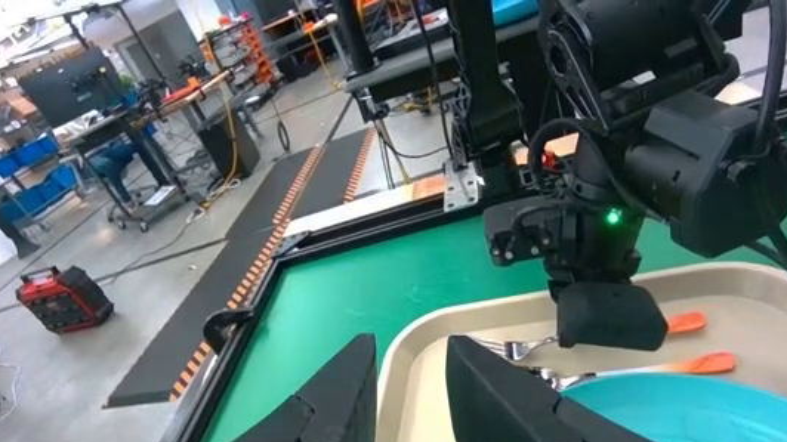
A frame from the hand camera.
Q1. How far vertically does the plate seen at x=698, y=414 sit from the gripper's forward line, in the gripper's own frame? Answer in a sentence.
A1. In the wrist camera image, the vertical offset of the plate seen at x=698, y=414 from the gripper's pointing line is 6.3 inches down.

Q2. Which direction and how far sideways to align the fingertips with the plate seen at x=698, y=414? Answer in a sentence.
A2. In the left-right direction, the plate seen at x=698, y=414 is displaced from the claw by 9.0 inches to the right.

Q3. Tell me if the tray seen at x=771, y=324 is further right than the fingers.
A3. Yes

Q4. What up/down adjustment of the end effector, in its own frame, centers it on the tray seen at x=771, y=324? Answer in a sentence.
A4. In the gripper's frame, the vertical correction needed to align with the tray seen at x=771, y=324 is 5.0 inches down.

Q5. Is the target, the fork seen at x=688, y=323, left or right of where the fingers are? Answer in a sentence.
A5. Compared with the jaws, the fork seen at x=688, y=323 is off to the right.

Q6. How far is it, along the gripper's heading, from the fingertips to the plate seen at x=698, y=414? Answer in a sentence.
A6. Moving straight along its axis, the tool tip reaches the level of the plate seen at x=698, y=414 after 7.6 inches.

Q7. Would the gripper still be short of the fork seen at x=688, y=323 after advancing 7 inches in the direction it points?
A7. Yes

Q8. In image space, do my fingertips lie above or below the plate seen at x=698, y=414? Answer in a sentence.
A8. The fingertips appear above the plate seen at x=698, y=414 in the picture.

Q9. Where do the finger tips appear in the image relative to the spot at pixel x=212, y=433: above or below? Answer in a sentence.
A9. In the image, the finger tips are above the spot at pixel x=212, y=433.

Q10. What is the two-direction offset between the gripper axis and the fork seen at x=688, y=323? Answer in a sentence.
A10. The alignment correction needed for the fork seen at x=688, y=323 in the gripper's frame is 11.1 inches to the right and 5.4 inches down.

